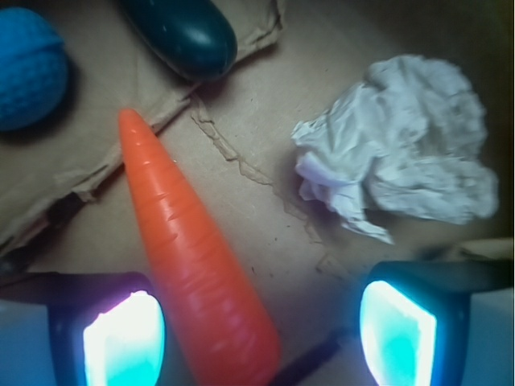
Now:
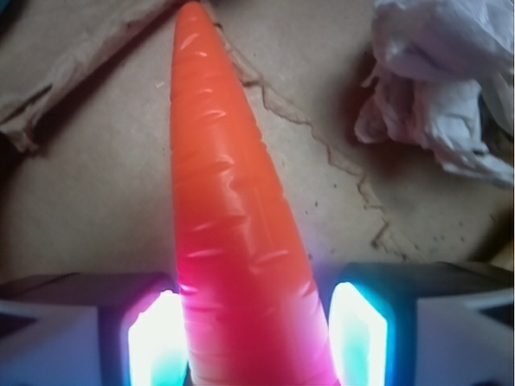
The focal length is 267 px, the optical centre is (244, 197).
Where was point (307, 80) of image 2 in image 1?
[270, 155]
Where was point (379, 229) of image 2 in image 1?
[321, 258]
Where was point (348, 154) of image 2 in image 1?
[298, 205]
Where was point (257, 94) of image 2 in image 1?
[236, 165]
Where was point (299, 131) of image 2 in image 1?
[264, 189]
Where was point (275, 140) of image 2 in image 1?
[247, 196]
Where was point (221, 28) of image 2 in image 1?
[213, 123]
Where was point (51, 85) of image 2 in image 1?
[107, 165]
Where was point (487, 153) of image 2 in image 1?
[363, 220]
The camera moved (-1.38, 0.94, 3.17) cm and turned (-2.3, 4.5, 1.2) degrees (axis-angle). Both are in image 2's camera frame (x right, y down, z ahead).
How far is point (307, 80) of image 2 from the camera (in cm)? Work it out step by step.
In image 1: (270, 155)
Lens distortion: small
With the camera's turn undone = (270, 155) rotated by (2.3, -4.5, -1.2) degrees = (248, 144)
Shift in y = 144 - 80 = 64 px
Pixels from centre = 144 - 197 = -53 px
Depth = (focal length × move down - pixels from centre × move ahead) / shift = (267 × 0.94 - (-53) × 3.17) / 64 = (250.98 - (-168.01)) / 64 = 418.99 / 64 = 6.5 cm
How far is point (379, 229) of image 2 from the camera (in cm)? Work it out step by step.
In image 1: (321, 258)
Lens distortion: small
With the camera's turn undone = (321, 258) rotated by (2.3, -4.5, -1.2) degrees = (299, 244)
Shift in x = 299 - 379 = -80 px
Pixels from centre = 299 - 244 = 55 px
Depth = (focal length × move right - pixels from centre × move ahead) / shift = (267 × (-1.38) - 55 × 3.17) / (-80) = (-368.46 - 174.35) / (-80) = -542.81 / (-80) = 6.8 cm
